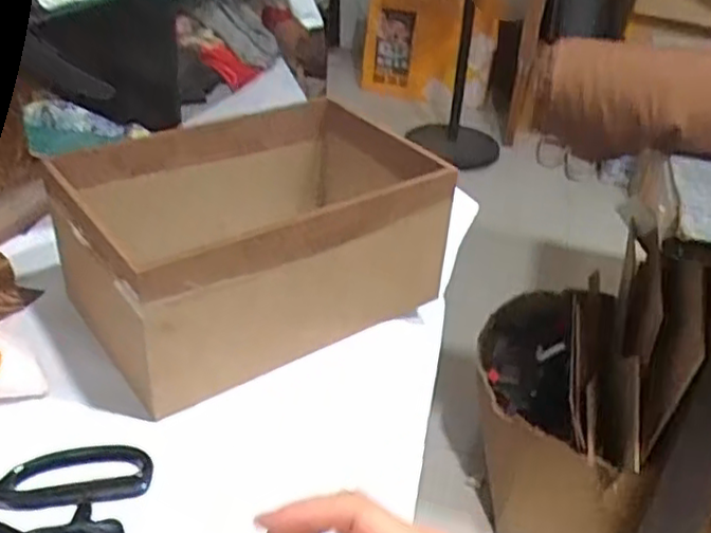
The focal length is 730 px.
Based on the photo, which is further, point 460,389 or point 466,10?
point 466,10

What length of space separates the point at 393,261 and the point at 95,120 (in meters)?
0.770

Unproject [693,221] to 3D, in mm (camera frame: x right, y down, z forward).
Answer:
(346, -46, 744)

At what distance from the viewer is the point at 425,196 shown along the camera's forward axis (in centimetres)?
54.3

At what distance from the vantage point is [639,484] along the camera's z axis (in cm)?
109.4

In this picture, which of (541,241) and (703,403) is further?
(541,241)

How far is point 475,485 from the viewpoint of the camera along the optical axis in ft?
4.429

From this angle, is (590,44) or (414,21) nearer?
(590,44)

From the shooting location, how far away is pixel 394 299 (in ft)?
2.041

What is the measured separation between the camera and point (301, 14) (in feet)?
5.125

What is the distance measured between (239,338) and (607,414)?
813mm

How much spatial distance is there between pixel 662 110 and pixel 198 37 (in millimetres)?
940

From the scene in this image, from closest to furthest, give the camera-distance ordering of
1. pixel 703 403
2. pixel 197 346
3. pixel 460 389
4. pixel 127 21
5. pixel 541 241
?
pixel 197 346
pixel 703 403
pixel 127 21
pixel 460 389
pixel 541 241

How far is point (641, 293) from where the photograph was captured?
1312mm

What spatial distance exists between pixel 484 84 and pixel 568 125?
1.753 metres

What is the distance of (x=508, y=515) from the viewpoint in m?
1.293

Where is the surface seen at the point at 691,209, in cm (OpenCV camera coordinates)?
(35.2, -5.9, 76.3)

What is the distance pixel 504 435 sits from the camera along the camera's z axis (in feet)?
3.987

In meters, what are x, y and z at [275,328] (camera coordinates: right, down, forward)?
(-0.059, 0.046, 0.535)

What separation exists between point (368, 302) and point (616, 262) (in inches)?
62.52

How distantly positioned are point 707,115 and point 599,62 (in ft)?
0.516

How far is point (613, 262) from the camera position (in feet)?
6.639

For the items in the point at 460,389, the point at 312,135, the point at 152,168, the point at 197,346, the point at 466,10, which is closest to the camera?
the point at 197,346
